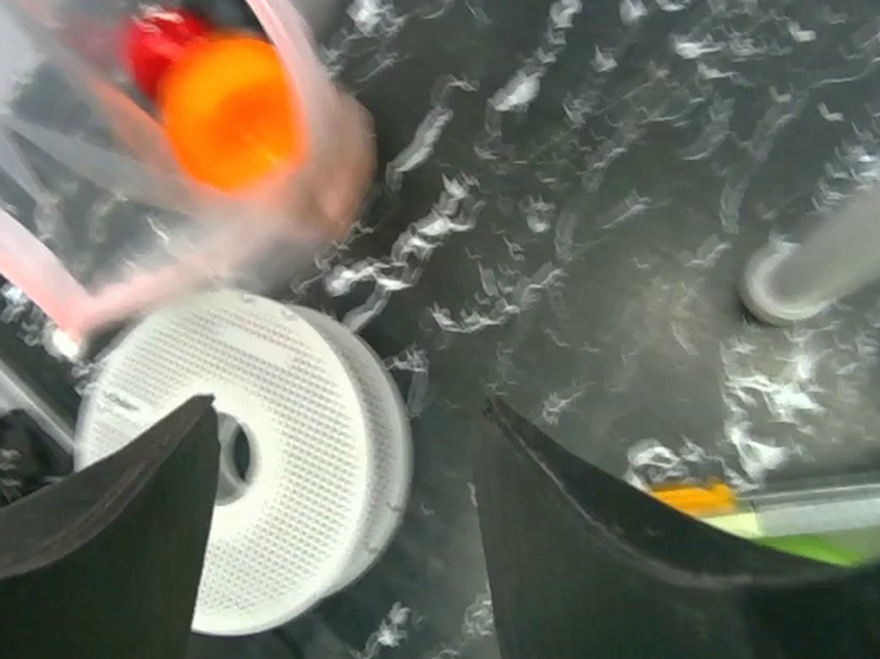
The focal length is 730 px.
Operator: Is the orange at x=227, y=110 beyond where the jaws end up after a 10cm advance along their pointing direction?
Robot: Yes
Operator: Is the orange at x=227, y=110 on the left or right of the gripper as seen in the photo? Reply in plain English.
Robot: Hmm, left.
